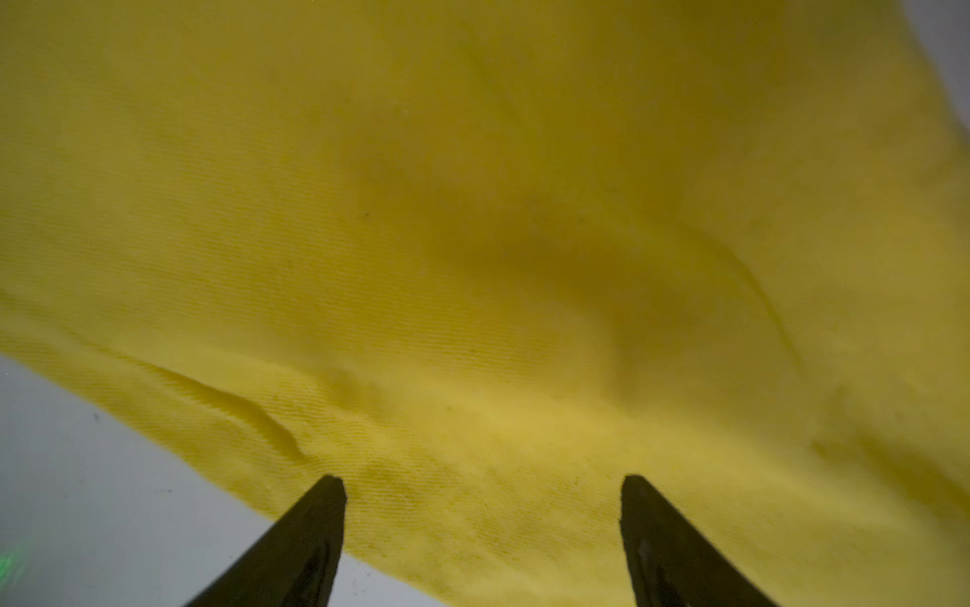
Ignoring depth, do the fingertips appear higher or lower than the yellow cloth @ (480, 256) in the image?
lower

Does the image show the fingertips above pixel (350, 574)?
yes

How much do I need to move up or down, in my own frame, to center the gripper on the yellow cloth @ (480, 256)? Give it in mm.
55 up

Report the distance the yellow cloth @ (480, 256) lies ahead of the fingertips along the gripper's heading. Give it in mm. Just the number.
32

